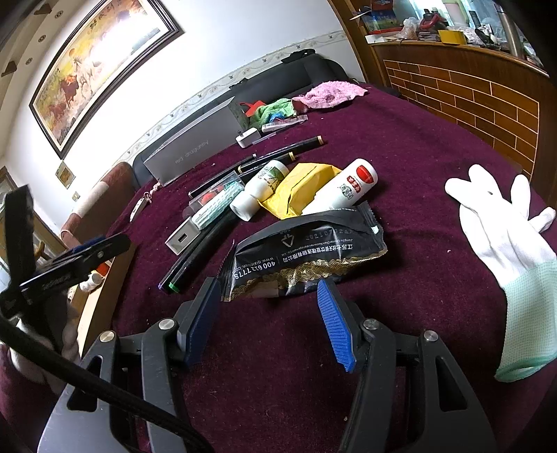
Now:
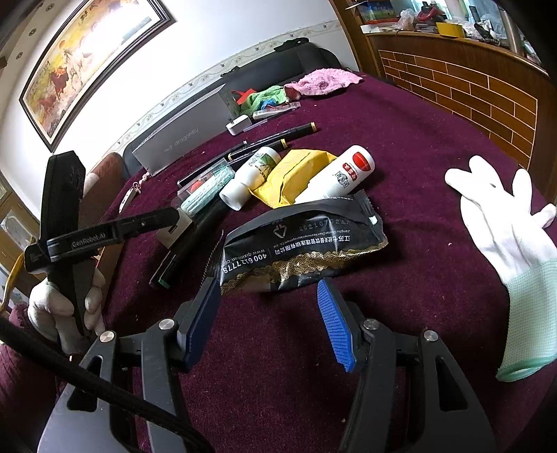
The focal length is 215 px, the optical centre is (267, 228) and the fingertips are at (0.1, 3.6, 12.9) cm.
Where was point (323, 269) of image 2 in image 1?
[328, 276]
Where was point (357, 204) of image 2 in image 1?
[360, 215]
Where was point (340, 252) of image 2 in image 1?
[344, 260]
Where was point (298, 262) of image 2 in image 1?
[304, 269]
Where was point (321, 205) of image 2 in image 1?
[326, 216]
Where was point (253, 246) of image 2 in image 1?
[262, 254]
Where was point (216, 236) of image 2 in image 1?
[227, 245]
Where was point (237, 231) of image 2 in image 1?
[247, 240]
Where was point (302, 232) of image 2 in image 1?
[308, 241]
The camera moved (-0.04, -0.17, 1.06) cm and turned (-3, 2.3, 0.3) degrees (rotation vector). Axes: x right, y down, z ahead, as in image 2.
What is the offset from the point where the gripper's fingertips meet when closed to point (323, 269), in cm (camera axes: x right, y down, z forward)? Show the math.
Match in image 1: (328, 276)
Lens distortion: small
With the camera's turn undone = (328, 276) rotated by (3, -2.3, -0.3) degrees = (318, 264)
Shift in x = 318 - 323 = -5 px, too small to triangulate
Estimated depth ≈ 13.9 cm
Right of the camera ≈ 3.8 cm
Down from the camera ≈ 2.7 cm
From the fingertips = (right, down, depth) - fingertips = (3.8, 2.7, 13.9) - (0.1, 3.6, 12.9) = (3.7, -0.9, 1.0) cm
Would closing now pinch that exact spot? maybe
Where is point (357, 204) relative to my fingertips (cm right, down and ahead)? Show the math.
Match in image 1: (360, 215)
Lens distortion: small
With the camera's turn undone = (360, 215) rotated by (3, -2.3, -0.3) degrees = (350, 203)
Shift in x = 350 - 357 = -7 px, too small to triangulate
Estimated depth ≈ 14.5 cm
Right of the camera ≈ 6.5 cm
Down from the camera ≈ -1.7 cm
From the fingertips = (right, down, depth) - fingertips = (6.5, -1.7, 14.5) - (0.1, 3.6, 12.9) = (6.4, -5.3, 1.6) cm
Would closing now pinch that exact spot? no
